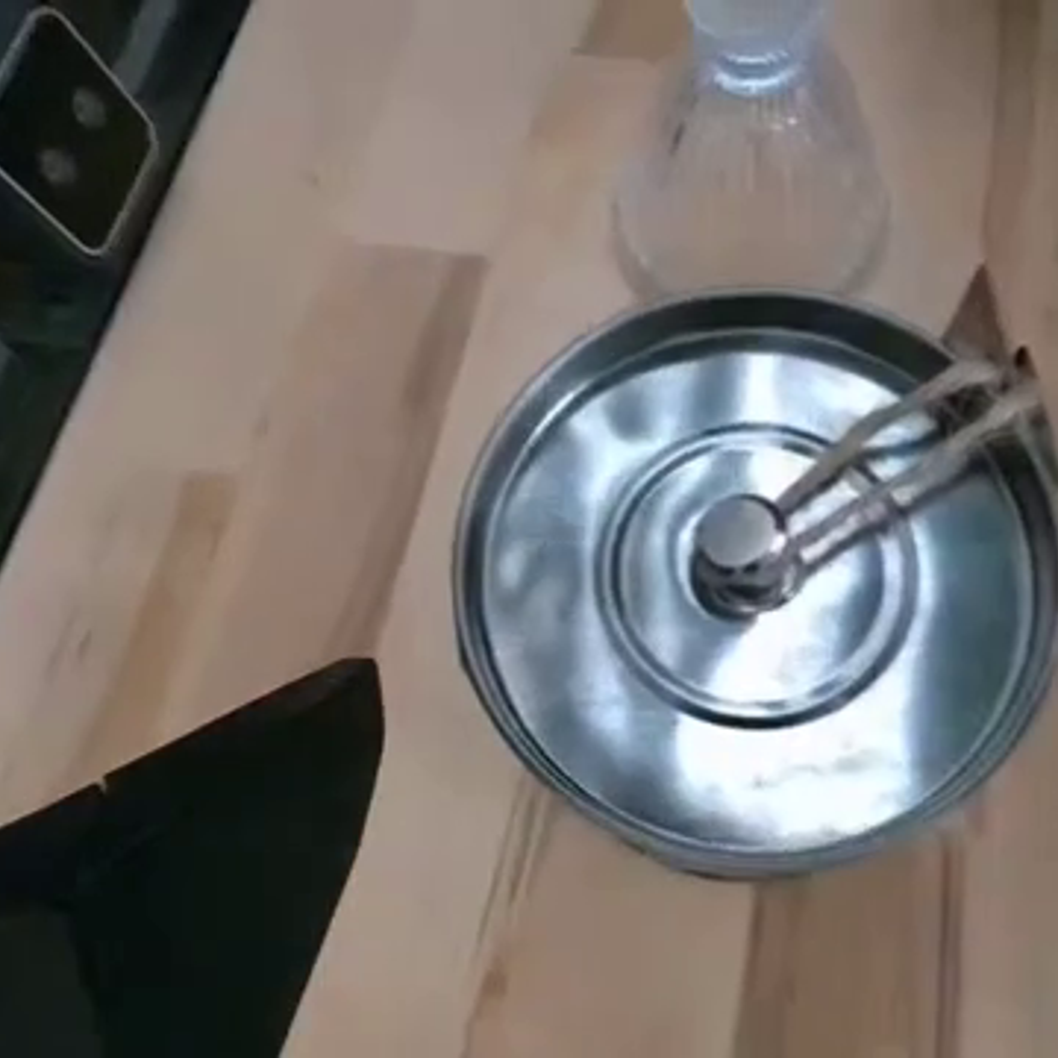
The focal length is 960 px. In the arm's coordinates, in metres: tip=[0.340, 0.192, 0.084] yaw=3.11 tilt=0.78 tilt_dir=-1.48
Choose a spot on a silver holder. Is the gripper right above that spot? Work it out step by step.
Silver holder: pixel (765, 589)
Spot straight below the gripper: (753, 710)
Gap right in the picture ≈ 0.002 m
Gap up in the picture ≈ 0.015 m
Picture right, in the arm's axes = (cos(yaw), sin(yaw)) = (cos(3.11), sin(3.11)) = (-1.000, 0.032)
Picture up, in the arm's axes = (-sin(yaw), cos(yaw)) = (-0.032, -1.000)
Move = gap right × picture right + gap up × picture up = 0.002 × (-1.000, 0.032) + 0.015 × (-0.032, -1.000) = (-0.002, -0.015) m
New position = tip + move = (0.340, 0.192) + (-0.002, -0.015) = (0.338, 0.177) m
Length of the move = √((-0.002)² + (-0.015)²) = 0.015 m
Lined up (within 0.02 m)? 0.015 < 0.02, so yes
